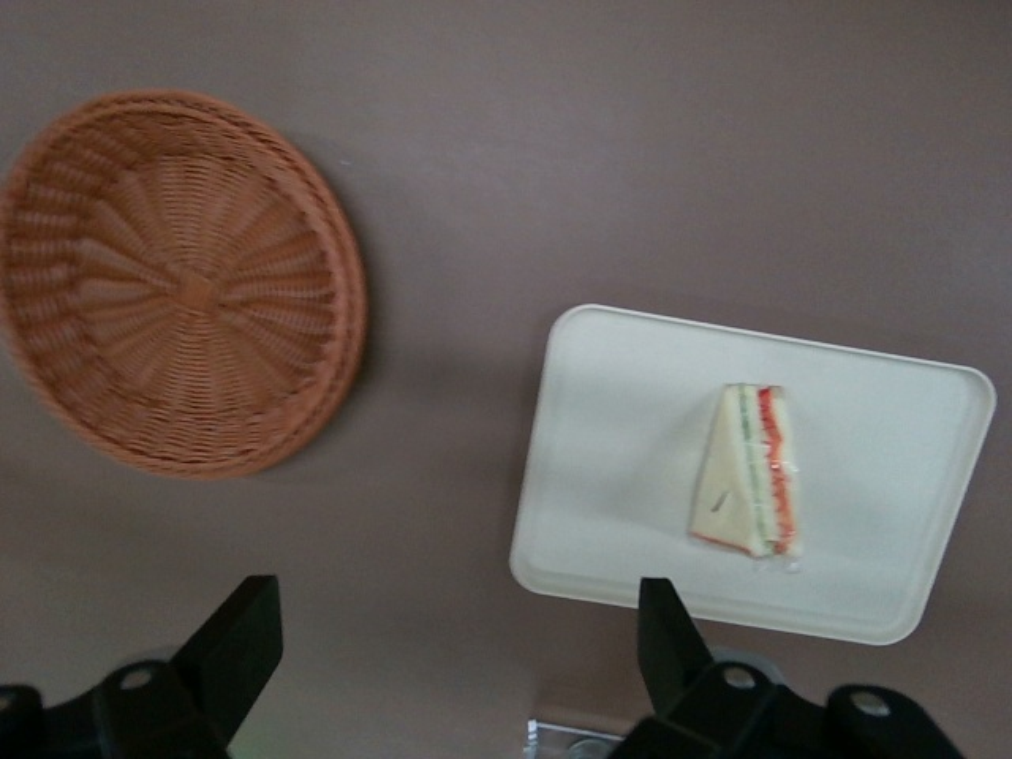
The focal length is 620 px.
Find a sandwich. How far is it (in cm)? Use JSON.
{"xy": [750, 468], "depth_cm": 48.2}
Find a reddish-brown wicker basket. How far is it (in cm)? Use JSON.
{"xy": [181, 286], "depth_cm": 50.2}
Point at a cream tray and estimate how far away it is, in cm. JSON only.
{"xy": [617, 441], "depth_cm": 53.3}
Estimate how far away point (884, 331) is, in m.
0.507
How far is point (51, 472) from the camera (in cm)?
55.7
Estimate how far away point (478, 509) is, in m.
0.552
